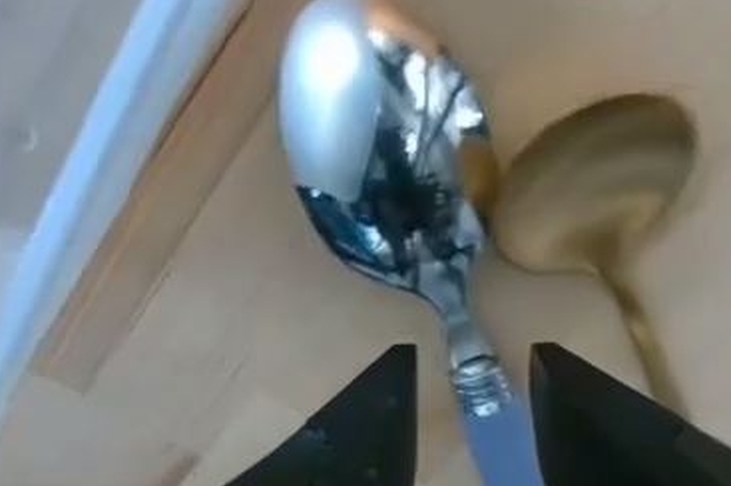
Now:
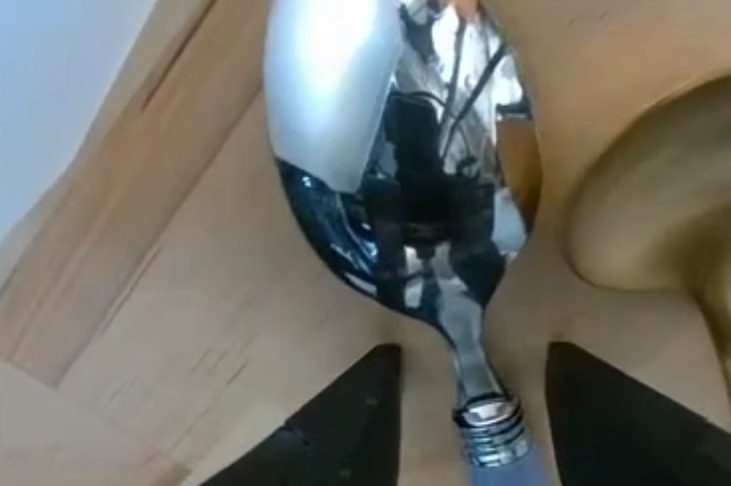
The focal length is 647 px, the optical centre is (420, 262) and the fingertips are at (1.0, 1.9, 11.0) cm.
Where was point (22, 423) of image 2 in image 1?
[56, 428]
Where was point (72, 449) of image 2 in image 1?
[98, 447]
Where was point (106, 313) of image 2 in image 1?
[128, 325]
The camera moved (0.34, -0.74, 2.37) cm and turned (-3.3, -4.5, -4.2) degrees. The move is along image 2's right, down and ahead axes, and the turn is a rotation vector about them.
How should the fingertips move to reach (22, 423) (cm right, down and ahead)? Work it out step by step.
In image 1: (56, 428)
Lens distortion: small
With the camera's turn undone = (56, 428) rotated by (3.3, 4.5, 4.2) degrees = (115, 359)
Shift in x = 115 - 22 = 93 px
Pixels from centre = 115 - 420 = -305 px
Depth = (focal length · move right - pixels from centre · move ahead) / shift = (647 · 0.34 - (-305) · 2.37) / 93 = (219.98 - (-722.85)) / 93 = 942.83 / 93 = 10.1 cm
Right of the camera = (x - centre x) · depth / focal length = (22 - 420) · 10.1 / 647 = -6.2 cm
Down from the camera = (y - centre y) · depth / focal length = (423 - 262) · 10.1 / 647 = 2.5 cm
Offset = (right, down, depth) - fingertips = (-6.2, 2.5, 10.1) - (1.0, 1.9, 11.0) = (-7.2, 0.6, -0.9) cm
Between the fingers? no
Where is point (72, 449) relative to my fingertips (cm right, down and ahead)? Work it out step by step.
In image 1: (98, 447)
Lens distortion: small
With the camera's turn undone = (98, 447) rotated by (3.3, 4.5, 4.2) degrees = (152, 381)
Shift in x = 152 - 72 = 80 px
Pixels from centre = 152 - 420 = -268 px
Depth = (focal length · move right - pixels from centre · move ahead) / shift = (647 · 0.34 - (-268) · 2.37) / 80 = (219.98 - (-635.16)) / 80 = 855.14 / 80 = 10.7 cm
Right of the camera = (x - centre x) · depth / focal length = (72 - 420) · 10.7 / 647 = -5.8 cm
Down from the camera = (y - centre y) · depth / focal length = (449 - 262) · 10.7 / 647 = 3.1 cm
Offset = (right, down, depth) - fingertips = (-5.8, 3.1, 10.7) - (1.0, 1.9, 11.0) = (-6.8, 1.2, -0.3) cm
Between the fingers? no
